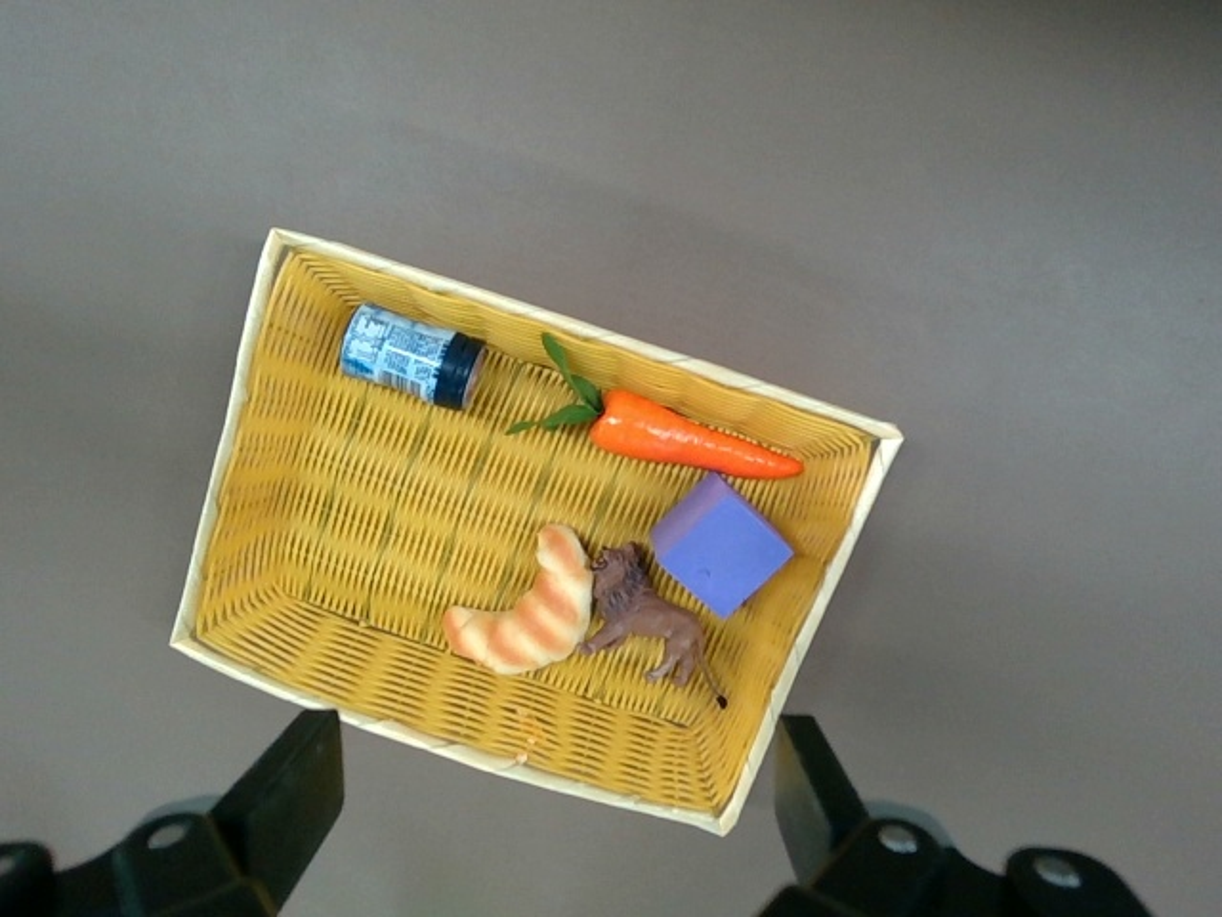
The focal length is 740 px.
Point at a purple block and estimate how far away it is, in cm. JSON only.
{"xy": [715, 543], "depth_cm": 45.0}
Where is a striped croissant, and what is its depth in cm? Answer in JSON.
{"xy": [531, 635], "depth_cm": 49.2}
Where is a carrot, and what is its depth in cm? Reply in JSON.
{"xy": [634, 428], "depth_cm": 46.6}
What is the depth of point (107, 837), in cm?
56.6
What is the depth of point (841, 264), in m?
0.483
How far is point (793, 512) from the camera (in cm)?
50.3
